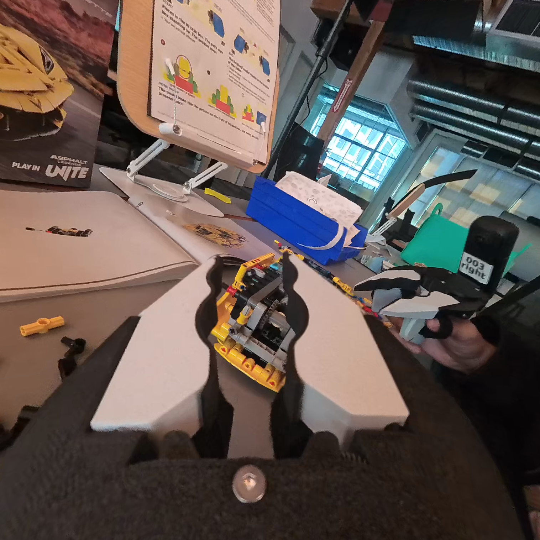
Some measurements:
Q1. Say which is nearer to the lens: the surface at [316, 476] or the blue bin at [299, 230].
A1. The surface at [316, 476].

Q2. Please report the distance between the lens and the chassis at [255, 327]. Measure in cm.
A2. Estimated at 22.8 centimeters.

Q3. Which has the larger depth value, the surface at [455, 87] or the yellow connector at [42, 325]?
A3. The surface at [455, 87] is further away.

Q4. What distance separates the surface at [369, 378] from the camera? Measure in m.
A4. Roughly 0.073 meters.

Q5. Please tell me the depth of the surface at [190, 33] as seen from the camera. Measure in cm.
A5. It's about 45.0 centimeters away.

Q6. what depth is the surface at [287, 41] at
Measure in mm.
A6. Estimated at 4646 millimeters.

